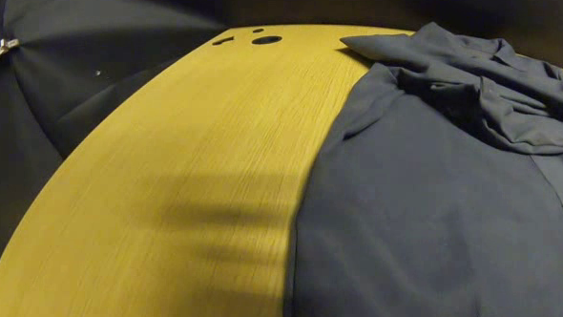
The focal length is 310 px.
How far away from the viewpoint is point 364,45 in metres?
0.40

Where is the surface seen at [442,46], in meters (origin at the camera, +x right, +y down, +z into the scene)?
(0.262, -0.244, 0.459)

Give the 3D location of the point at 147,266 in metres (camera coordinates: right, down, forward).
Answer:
(-0.097, 0.077, 0.187)

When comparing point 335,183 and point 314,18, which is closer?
point 335,183

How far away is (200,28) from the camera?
647 mm

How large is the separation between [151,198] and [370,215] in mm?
175

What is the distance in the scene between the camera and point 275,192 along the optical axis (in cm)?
22.3

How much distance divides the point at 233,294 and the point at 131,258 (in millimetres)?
90

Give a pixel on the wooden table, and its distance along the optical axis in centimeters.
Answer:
(153, 222), 21.7 centimeters

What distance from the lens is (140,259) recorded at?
0.19 meters

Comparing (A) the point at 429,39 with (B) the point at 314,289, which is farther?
(A) the point at 429,39

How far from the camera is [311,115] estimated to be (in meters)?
0.30

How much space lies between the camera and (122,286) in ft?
0.58

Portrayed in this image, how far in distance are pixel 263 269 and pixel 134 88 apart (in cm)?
67.5

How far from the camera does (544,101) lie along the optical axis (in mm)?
262

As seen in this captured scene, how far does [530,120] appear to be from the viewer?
25.3 cm

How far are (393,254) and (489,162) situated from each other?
0.460ft

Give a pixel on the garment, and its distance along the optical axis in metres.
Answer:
[440,250], 0.161 metres

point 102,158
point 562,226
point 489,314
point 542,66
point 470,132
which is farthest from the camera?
point 542,66
